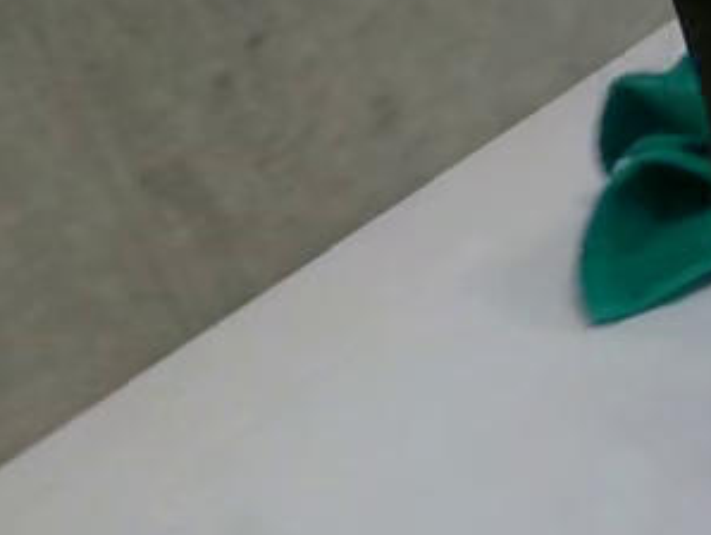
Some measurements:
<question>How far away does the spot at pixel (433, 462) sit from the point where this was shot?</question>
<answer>approx. 41.5 cm</answer>
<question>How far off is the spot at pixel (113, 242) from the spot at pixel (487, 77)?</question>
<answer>approx. 35.0 cm</answer>
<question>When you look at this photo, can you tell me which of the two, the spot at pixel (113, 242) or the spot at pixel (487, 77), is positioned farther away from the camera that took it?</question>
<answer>the spot at pixel (487, 77)</answer>
